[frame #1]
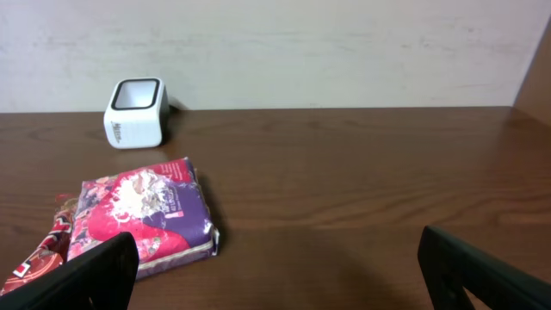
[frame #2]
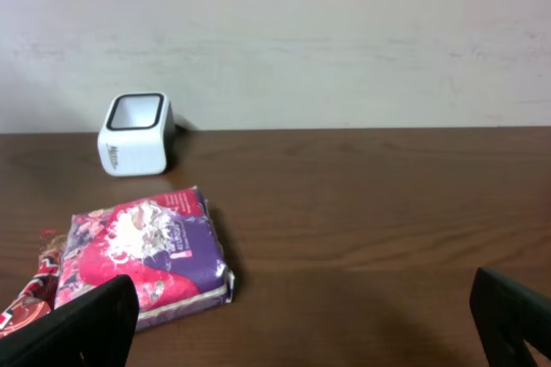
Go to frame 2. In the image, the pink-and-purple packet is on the left.
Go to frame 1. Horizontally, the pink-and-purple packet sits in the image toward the left.
